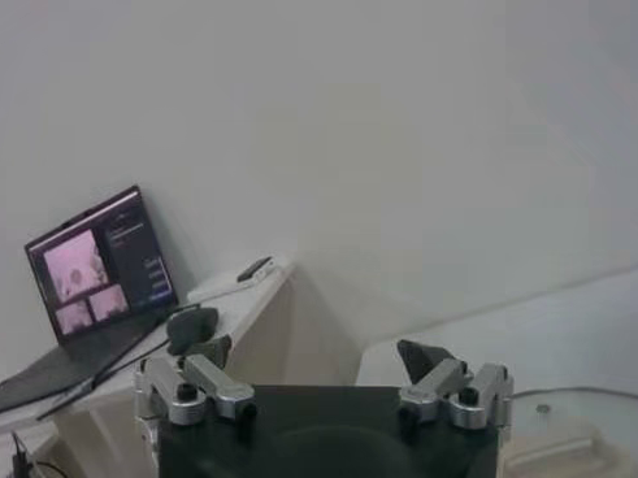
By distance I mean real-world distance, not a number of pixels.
**Question:** distance between the spot at pixel (x=190, y=122) and the spot at pixel (x=378, y=338)? Round it.
**Answer:** About 53 cm.

**Question:** please estimate depth for the spot at pixel (x=82, y=224)
Round it.
**Answer:** About 88 cm.

**Question:** From this vantage point, how far off is the spot at pixel (x=333, y=146)? Round it.
**Answer:** About 72 cm.

**Question:** How far into the scene is the spot at pixel (x=11, y=134), counting from the camera? Round it.
**Answer:** About 87 cm.

**Question:** depth of the spot at pixel (x=72, y=135)
Round it.
**Answer:** About 84 cm.

